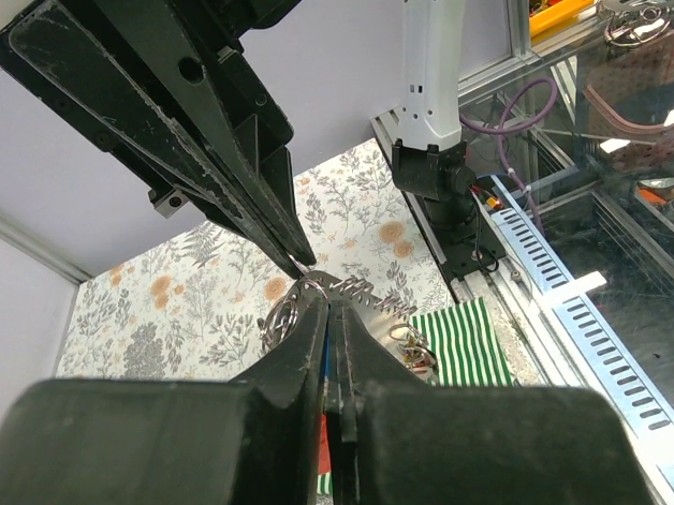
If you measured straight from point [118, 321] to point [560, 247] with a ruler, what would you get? 0.747 meters
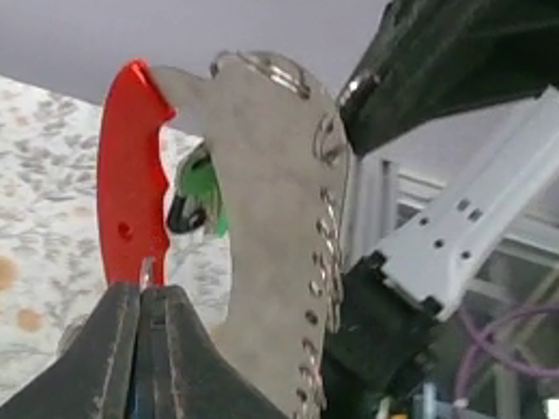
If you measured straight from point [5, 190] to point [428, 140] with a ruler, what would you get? 0.441 meters
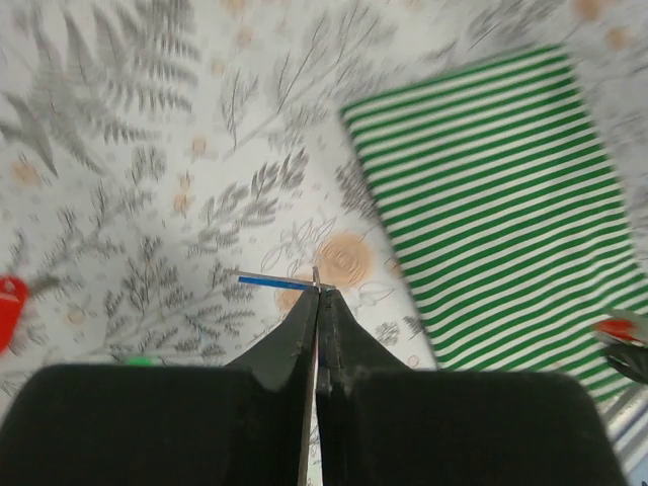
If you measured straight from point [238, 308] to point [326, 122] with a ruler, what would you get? 0.147 meters
